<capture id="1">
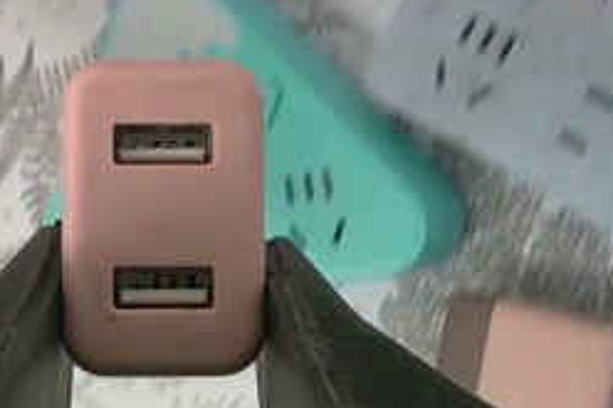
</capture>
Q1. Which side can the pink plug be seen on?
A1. Left.

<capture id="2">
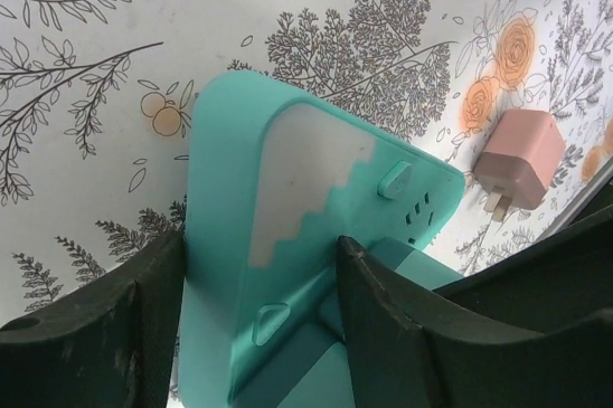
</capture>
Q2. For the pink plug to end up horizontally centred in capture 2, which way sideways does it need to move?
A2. Left.

